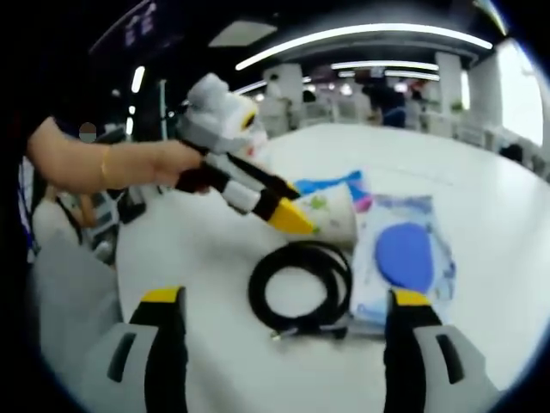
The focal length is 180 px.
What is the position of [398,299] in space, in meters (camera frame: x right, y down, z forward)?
(0.065, 0.051, 0.079)

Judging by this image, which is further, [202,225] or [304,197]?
[202,225]

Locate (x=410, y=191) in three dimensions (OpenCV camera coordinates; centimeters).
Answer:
(24.1, -3.5, 28.5)

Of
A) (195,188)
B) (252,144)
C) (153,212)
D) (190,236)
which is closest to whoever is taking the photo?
(195,188)

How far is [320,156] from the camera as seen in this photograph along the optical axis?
0.516m

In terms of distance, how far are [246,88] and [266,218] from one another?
4.973m

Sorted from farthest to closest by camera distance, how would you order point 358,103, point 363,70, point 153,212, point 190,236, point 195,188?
point 363,70
point 358,103
point 153,212
point 190,236
point 195,188

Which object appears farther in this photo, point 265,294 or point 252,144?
point 252,144

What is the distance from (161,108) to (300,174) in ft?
1.708

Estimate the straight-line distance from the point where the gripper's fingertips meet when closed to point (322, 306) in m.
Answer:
0.045

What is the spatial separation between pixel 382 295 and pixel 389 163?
0.372m

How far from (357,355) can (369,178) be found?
333 millimetres

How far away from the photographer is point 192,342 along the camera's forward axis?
0.133 m

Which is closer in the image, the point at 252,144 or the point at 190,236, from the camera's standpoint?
the point at 190,236

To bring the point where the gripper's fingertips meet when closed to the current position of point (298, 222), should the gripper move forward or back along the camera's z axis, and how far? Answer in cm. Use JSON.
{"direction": "forward", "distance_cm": 5.3}

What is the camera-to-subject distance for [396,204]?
23.8 centimetres

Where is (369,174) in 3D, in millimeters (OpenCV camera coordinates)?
(193, -79, 369)

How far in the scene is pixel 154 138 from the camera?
51.4 cm

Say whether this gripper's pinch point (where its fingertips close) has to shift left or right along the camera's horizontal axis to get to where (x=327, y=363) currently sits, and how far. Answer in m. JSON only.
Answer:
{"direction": "right", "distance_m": 0.025}

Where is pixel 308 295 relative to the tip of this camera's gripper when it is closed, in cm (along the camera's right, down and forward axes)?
(1.5, 3.1, 4.1)

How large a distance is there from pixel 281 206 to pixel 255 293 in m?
0.094

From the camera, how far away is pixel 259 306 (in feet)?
0.531

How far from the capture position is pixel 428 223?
196 millimetres

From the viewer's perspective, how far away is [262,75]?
12.157ft

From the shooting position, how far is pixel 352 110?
2.177 m

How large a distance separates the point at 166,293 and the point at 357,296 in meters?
0.144

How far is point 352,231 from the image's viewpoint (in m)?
0.192
